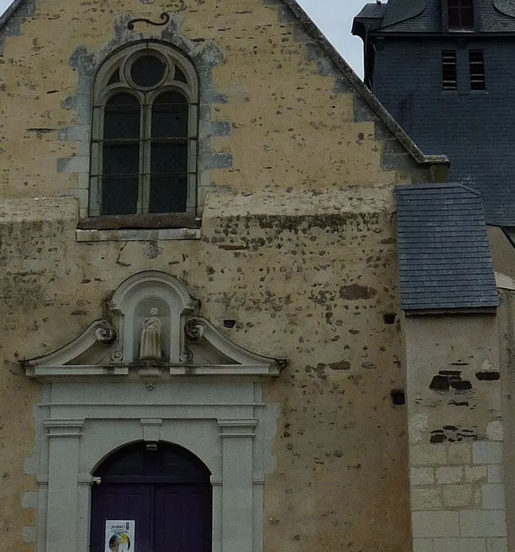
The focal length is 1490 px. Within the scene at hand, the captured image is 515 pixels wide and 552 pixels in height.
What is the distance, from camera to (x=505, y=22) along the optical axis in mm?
25201

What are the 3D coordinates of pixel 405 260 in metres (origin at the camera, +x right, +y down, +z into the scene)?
(1.23, -0.13, 12.46)

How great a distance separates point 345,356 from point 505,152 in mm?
12438

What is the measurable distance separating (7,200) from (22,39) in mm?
1543

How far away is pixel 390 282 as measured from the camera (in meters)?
12.8

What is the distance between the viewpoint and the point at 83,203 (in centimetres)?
1334

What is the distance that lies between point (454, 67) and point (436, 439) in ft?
46.8

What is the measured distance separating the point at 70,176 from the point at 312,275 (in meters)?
2.39

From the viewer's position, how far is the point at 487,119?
2471 cm

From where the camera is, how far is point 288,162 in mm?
13212

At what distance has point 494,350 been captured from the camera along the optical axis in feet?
39.5

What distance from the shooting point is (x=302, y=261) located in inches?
510

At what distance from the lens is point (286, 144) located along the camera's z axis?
43.4 ft

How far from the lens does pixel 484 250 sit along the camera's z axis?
12417 millimetres

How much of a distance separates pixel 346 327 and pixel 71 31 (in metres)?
3.79

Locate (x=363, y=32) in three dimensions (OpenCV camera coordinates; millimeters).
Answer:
(1926, -4406, 26797)

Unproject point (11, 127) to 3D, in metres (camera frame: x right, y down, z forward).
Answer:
(-2.26, -1.36, 13.59)

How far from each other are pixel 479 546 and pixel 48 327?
4.14 metres
